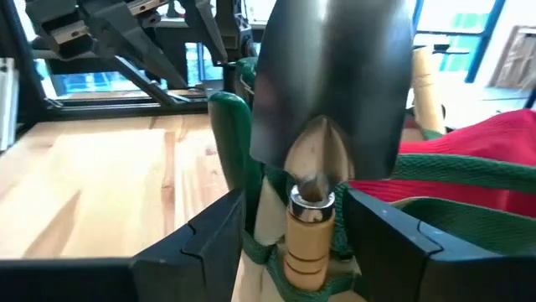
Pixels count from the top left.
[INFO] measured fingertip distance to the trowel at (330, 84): 4.9 centimeters
